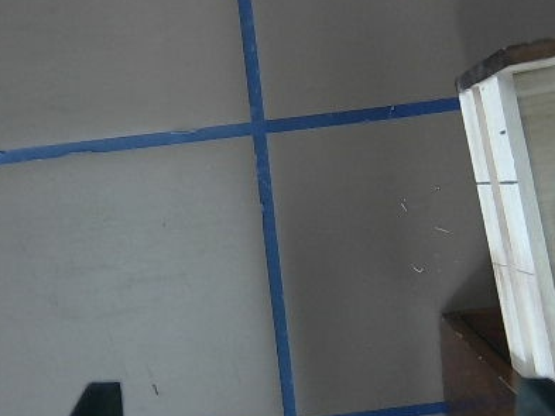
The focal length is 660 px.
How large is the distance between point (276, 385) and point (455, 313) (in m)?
0.150

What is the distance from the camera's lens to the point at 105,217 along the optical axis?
0.489 meters

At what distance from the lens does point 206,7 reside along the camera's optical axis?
0.464 meters

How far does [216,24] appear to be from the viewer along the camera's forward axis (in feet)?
1.531

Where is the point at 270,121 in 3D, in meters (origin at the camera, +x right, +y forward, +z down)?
(-0.005, 0.481, -0.063)

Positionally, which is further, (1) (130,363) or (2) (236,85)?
(1) (130,363)

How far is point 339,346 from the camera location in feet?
1.691

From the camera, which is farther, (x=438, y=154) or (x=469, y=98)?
(x=438, y=154)

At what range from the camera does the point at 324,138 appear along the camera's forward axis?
19.10 inches

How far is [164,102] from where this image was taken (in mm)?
475

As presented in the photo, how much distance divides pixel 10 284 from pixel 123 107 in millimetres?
159

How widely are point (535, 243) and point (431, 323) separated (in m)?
0.196

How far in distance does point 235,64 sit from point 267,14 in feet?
0.136

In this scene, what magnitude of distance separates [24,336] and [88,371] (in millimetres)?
55

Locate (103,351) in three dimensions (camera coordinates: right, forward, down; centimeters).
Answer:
(-13.4, 50.8, 11.1)

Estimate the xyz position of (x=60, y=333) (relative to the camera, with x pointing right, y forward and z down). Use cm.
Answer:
(-16.6, 50.4, 9.6)

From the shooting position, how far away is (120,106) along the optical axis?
0.474m

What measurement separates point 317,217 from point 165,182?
115mm

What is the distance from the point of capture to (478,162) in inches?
15.07

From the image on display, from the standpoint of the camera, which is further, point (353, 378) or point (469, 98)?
point (353, 378)

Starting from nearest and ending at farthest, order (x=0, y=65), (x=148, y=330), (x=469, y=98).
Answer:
1. (x=469, y=98)
2. (x=0, y=65)
3. (x=148, y=330)

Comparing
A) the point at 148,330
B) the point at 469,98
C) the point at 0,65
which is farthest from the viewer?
the point at 148,330

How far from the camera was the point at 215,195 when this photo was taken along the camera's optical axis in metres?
0.489
